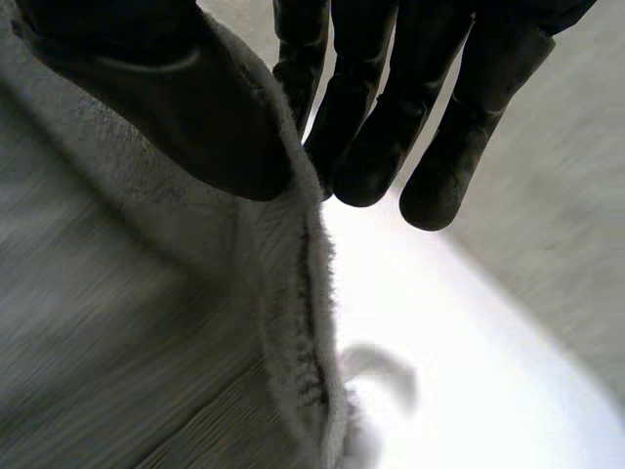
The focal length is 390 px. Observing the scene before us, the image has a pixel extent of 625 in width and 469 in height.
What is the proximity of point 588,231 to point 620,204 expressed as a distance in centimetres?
5.2

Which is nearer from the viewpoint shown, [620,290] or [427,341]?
[427,341]

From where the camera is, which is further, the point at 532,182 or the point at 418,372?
the point at 532,182

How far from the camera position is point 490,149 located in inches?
23.37

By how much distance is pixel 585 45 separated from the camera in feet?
1.685

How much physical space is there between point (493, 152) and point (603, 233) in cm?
19.1

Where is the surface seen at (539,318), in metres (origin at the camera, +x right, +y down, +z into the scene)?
(0.371, 0.140, 0.614)

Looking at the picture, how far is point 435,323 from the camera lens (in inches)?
18.23

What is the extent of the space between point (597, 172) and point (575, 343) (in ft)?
0.874

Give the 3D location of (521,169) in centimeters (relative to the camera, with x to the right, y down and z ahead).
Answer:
(32.3, -9.4, 58.0)

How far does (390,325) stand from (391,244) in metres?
0.141

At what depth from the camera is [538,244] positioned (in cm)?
59.2

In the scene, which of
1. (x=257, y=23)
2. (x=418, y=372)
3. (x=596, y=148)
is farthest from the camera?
(x=257, y=23)

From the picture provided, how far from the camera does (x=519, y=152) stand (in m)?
0.577

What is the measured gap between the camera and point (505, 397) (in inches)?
17.38

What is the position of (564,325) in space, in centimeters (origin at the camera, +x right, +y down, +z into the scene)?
(40.3, 14.9, 60.0)

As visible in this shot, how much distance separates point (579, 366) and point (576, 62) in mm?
457

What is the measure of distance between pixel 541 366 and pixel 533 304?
0.113 metres

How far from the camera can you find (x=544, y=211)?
57.9 cm

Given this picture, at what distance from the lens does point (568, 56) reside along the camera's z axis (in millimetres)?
524

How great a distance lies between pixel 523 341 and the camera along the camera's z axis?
1.842ft

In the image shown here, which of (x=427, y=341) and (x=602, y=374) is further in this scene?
(x=602, y=374)

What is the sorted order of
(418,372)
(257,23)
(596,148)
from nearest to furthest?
(418,372) < (596,148) < (257,23)
